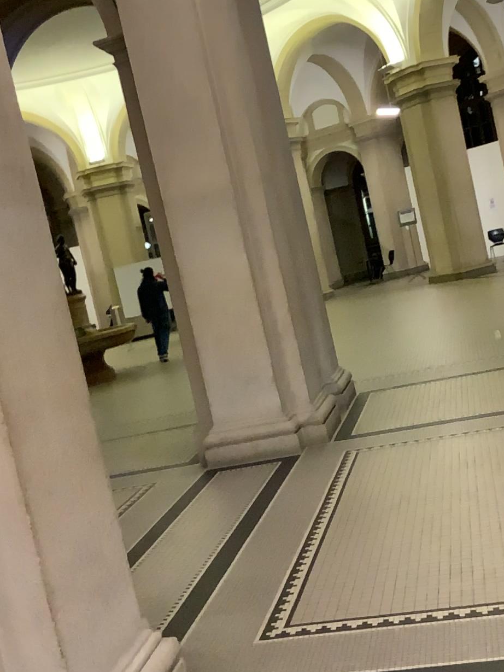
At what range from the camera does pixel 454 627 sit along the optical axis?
304 cm

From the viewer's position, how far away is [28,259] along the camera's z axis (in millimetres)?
2717

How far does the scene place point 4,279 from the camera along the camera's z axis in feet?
8.31

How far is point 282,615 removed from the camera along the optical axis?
3.45 metres

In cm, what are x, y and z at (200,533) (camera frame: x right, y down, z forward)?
(-28, 107, 476)

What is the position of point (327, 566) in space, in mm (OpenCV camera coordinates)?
(334, 1016, 3884)

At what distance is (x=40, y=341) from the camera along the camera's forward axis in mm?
2660

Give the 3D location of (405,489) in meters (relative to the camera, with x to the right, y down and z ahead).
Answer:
(0.83, 0.83, 4.75)

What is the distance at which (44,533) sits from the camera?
8.20 feet

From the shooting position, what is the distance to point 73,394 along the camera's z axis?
280 centimetres

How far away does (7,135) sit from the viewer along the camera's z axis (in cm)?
266

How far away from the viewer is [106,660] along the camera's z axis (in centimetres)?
256
